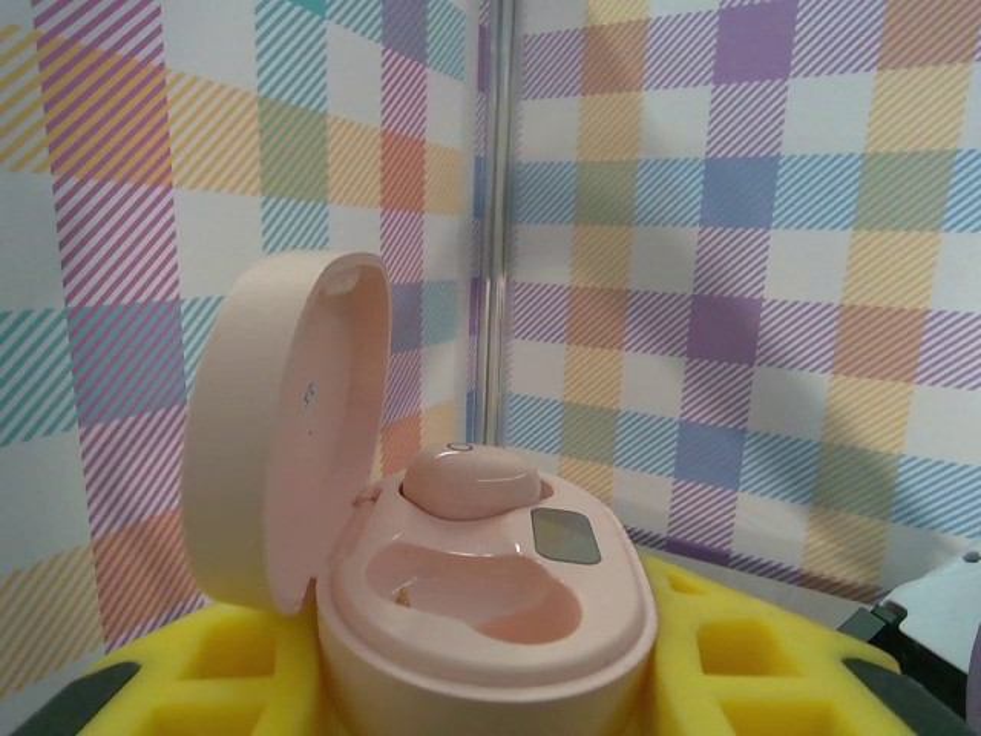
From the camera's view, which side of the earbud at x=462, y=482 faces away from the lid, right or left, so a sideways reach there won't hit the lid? right
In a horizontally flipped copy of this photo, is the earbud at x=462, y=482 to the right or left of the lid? left
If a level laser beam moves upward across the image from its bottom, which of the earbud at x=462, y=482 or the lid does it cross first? the earbud
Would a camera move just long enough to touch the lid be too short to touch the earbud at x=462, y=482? yes
